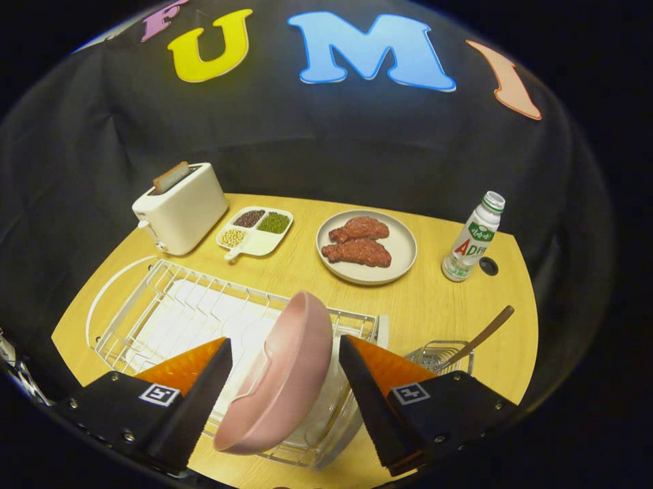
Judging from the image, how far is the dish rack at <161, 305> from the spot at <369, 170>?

About 0.594m.

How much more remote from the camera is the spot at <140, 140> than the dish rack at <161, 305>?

About 0.230m.

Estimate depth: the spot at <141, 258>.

About 0.446m.

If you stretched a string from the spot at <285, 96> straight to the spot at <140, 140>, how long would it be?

About 0.648m.

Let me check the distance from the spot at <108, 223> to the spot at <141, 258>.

About 0.531m.

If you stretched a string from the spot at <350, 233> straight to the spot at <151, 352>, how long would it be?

About 0.476m.

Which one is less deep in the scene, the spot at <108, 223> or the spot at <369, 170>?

The spot at <369, 170>.

